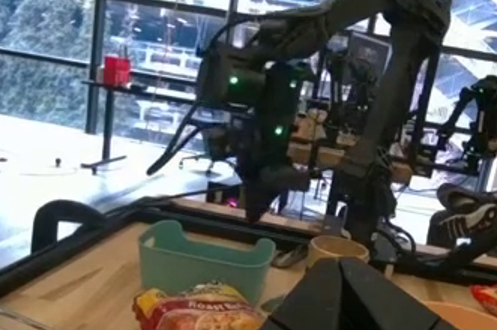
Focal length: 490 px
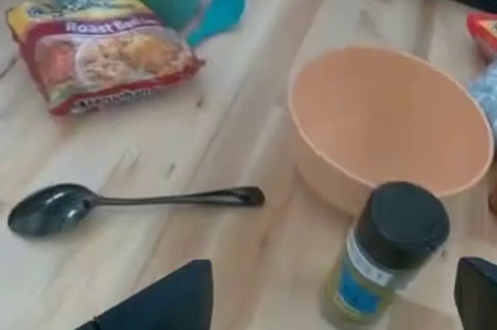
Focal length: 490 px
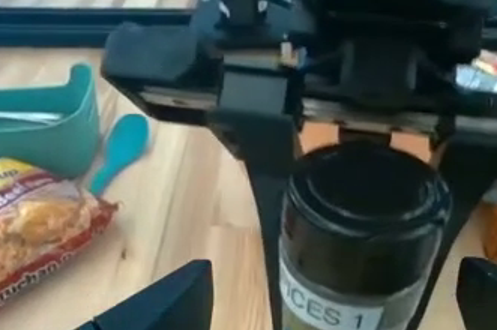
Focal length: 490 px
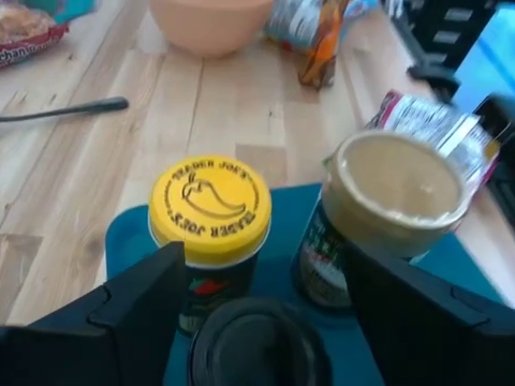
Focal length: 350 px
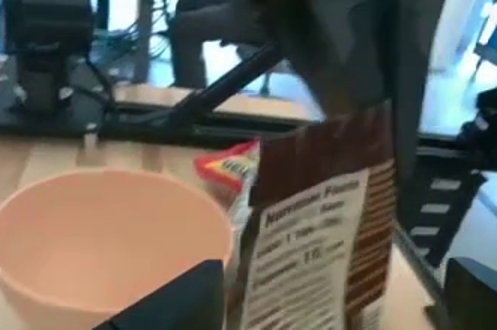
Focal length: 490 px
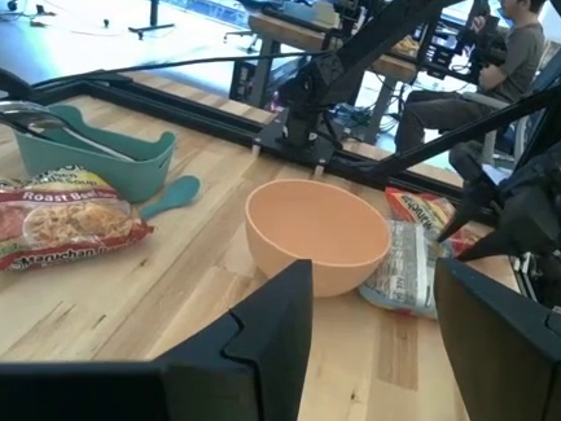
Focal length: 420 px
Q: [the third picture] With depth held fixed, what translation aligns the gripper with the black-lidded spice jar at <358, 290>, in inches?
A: Right 0.2 in / down 0.3 in
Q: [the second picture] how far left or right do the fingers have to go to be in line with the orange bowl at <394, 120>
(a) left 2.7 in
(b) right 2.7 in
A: (b) right 2.7 in
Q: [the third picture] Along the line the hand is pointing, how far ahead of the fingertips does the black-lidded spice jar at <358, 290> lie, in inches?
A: 0.4 in
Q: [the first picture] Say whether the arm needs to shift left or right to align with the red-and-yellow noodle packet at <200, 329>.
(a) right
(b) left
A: (b) left
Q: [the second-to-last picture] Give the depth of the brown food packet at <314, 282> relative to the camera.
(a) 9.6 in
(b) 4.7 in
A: (b) 4.7 in
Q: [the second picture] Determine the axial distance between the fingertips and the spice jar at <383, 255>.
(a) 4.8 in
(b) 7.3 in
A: (a) 4.8 in
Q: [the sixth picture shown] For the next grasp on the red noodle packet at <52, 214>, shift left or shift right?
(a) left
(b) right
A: (a) left
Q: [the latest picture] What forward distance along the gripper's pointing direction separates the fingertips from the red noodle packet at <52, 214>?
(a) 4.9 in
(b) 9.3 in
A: (b) 9.3 in
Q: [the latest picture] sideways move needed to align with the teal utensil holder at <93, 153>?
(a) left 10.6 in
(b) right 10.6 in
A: (a) left 10.6 in
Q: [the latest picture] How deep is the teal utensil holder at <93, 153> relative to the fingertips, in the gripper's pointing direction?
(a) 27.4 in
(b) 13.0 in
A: (b) 13.0 in
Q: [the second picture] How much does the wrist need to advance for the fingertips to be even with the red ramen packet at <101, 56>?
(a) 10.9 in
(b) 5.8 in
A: (a) 10.9 in
